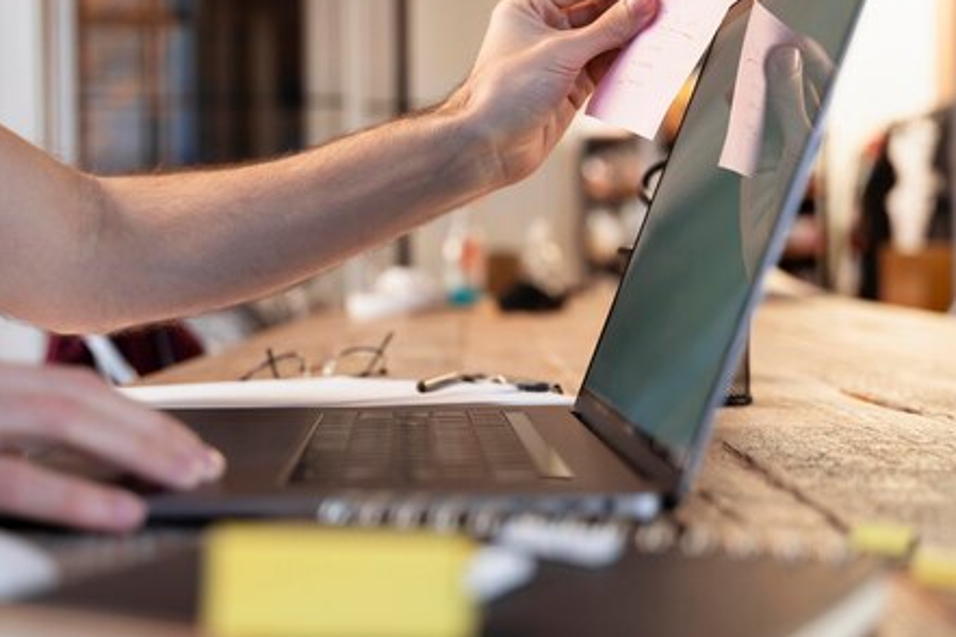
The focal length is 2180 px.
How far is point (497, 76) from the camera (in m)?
1.167
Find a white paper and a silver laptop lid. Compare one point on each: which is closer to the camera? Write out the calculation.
White paper: pixel (328, 393), depth ~ 106.6 cm
Silver laptop lid: pixel (729, 204), depth ~ 88.2 cm
Comparison: 88.2 < 106.6
Closer: silver laptop lid
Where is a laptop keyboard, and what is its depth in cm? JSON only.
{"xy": [415, 449], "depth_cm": 84.1}
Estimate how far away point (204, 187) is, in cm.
121.2
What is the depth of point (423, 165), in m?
1.163
